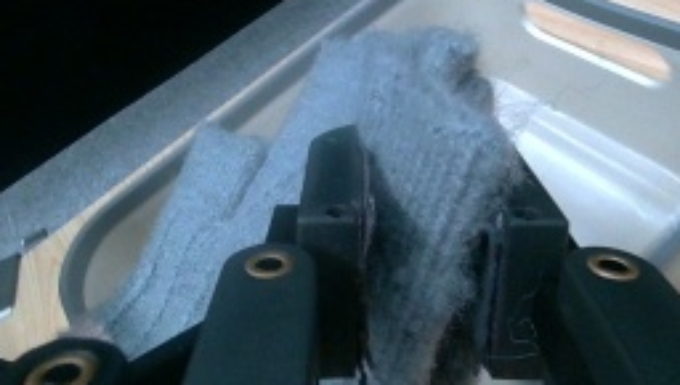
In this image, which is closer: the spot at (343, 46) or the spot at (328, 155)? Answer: It looks like the spot at (328, 155) is nearer.
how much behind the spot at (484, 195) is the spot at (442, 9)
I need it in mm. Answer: Approximately 238 millimeters.
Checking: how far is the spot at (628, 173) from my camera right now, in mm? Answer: The camera is 292 millimeters from the spot at (628, 173).
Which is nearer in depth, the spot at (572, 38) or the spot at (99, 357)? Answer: The spot at (99, 357) is nearer the lens.
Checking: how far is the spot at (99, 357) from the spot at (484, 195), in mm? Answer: It comes to 55 millimeters.
